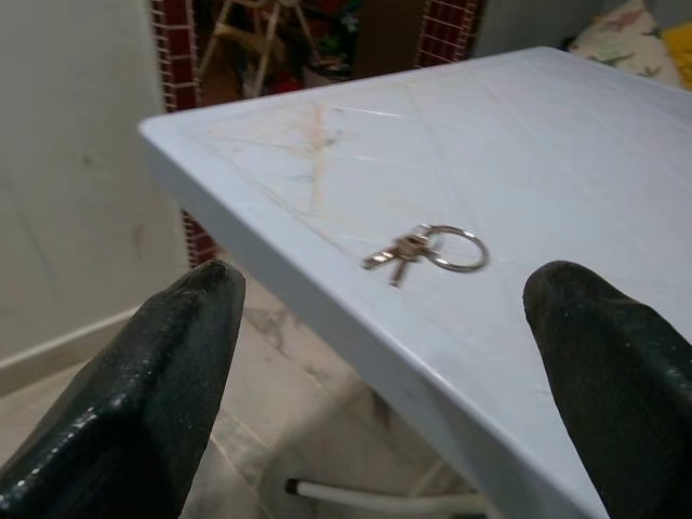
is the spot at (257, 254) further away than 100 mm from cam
yes

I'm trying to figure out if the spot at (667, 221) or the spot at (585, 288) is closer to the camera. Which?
spot at (585, 288)

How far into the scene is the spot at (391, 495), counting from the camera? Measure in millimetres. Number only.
823

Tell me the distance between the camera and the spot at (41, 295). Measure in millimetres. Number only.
852

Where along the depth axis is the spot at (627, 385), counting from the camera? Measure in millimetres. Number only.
66

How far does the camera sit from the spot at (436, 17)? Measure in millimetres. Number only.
1312

